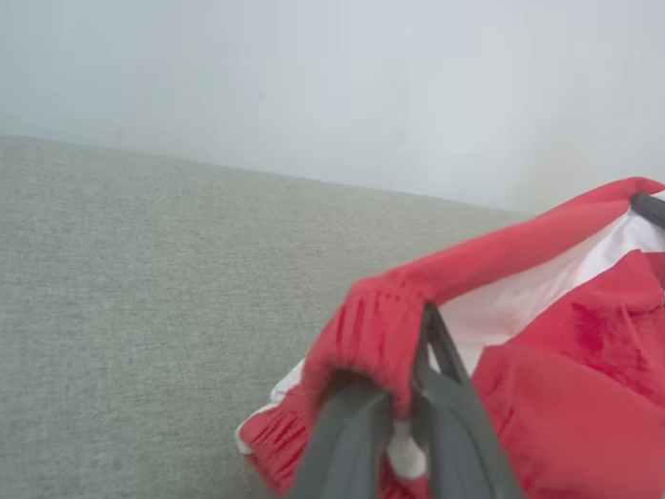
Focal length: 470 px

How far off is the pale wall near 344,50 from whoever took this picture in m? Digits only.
0.498
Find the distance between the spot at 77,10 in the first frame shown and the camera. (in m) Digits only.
0.402
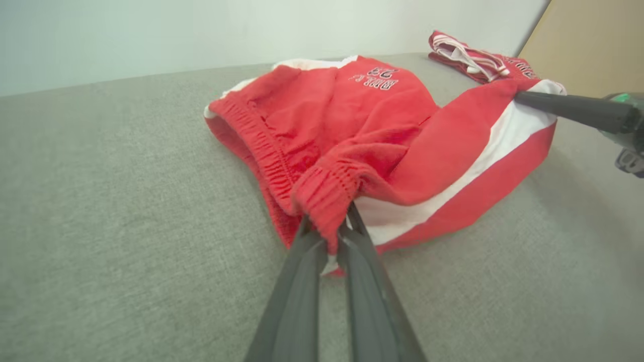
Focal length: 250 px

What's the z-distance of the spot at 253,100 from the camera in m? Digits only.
0.178
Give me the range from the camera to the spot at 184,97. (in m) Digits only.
0.242
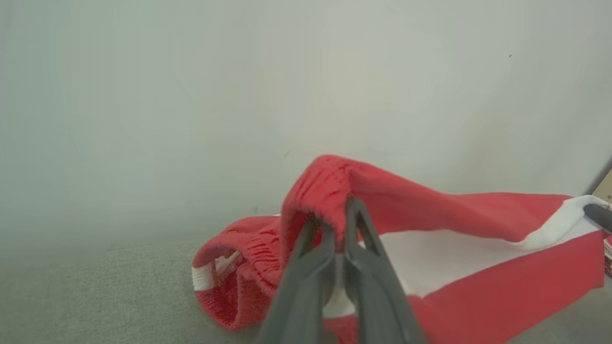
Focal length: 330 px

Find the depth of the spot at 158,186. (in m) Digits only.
0.379
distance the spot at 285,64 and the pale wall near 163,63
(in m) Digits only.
0.129
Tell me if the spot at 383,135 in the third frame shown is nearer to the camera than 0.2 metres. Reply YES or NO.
NO
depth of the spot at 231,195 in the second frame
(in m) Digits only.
0.166
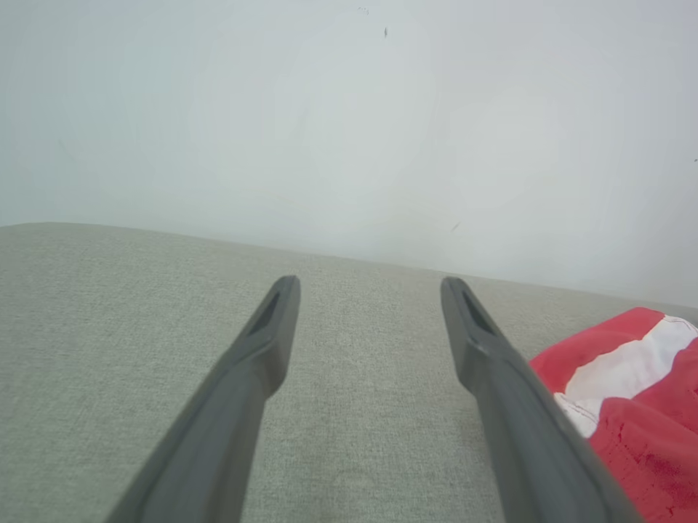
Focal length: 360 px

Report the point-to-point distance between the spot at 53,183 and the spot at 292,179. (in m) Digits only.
0.344
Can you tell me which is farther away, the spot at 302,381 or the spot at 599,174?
spot at 599,174
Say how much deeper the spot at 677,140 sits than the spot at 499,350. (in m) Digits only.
0.469
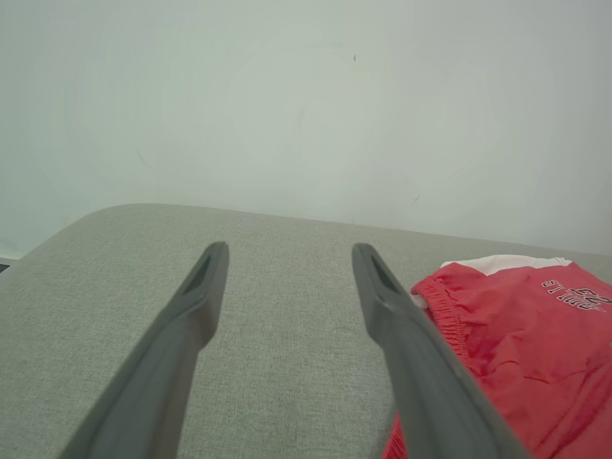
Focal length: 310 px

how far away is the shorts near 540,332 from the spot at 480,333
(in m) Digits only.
0.085
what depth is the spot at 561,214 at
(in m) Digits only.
0.703
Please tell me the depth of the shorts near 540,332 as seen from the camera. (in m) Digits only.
0.277
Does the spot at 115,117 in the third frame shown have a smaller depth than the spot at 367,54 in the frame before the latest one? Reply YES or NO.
YES
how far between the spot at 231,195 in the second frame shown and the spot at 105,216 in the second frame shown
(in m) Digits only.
0.074
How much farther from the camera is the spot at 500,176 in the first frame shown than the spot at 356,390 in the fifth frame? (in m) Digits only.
0.462
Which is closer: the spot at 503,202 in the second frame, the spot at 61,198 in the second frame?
spot at 61,198 in the second frame
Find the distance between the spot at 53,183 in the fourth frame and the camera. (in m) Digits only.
0.503
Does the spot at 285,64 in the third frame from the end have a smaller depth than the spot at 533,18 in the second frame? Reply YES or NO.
YES
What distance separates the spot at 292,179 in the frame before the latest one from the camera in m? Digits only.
0.531
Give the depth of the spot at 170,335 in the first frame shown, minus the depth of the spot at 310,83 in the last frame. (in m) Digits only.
-0.392
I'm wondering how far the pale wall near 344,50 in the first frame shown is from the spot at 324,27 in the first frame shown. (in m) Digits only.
0.030
